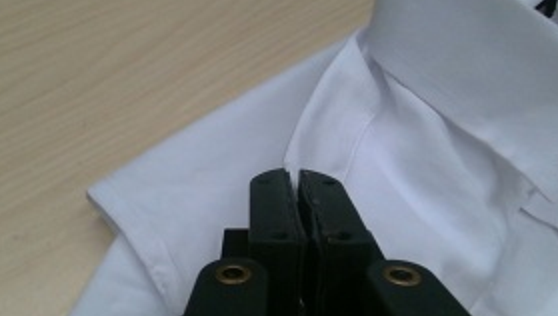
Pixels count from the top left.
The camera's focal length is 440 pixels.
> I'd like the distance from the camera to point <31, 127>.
8.9in
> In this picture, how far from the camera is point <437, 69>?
7.5in
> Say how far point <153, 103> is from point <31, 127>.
2.6in
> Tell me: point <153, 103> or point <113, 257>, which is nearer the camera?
Point <113, 257>
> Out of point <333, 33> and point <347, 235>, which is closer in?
Point <347, 235>
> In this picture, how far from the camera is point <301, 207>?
4.1in
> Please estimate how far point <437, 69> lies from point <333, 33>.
5.0in
